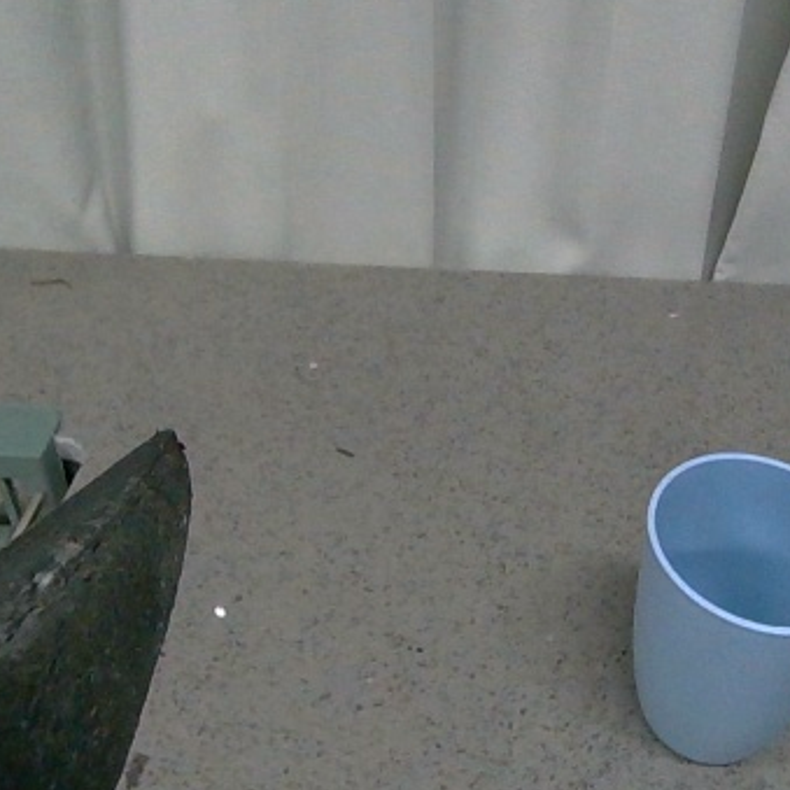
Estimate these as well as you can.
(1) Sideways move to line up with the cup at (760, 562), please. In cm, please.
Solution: right by 10.0
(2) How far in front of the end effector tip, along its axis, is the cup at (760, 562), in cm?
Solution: 18.6
